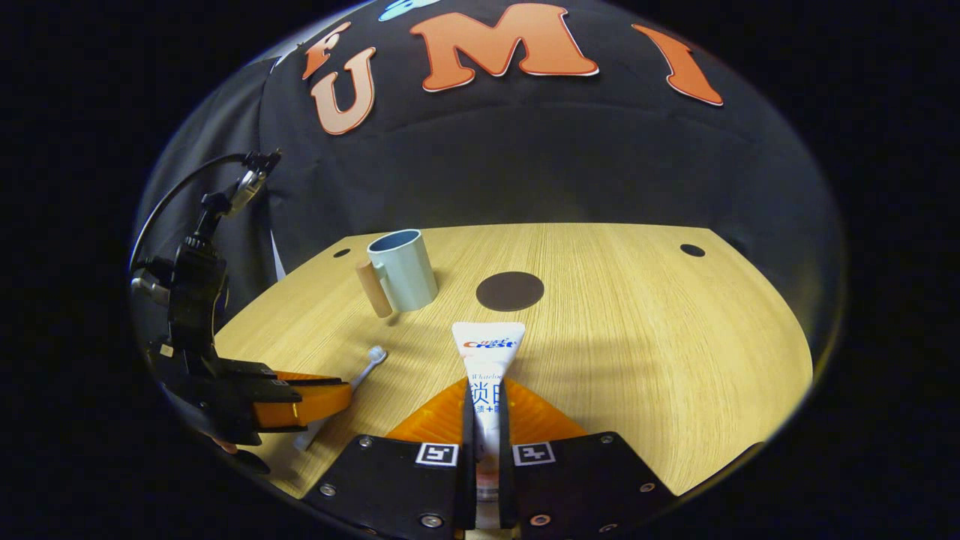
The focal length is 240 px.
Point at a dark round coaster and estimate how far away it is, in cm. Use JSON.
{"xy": [511, 289], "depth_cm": 31.1}
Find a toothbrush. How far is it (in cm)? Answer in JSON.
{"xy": [378, 355], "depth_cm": 22.9}
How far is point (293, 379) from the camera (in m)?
0.140
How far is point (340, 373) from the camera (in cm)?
21.7
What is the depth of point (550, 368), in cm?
19.5
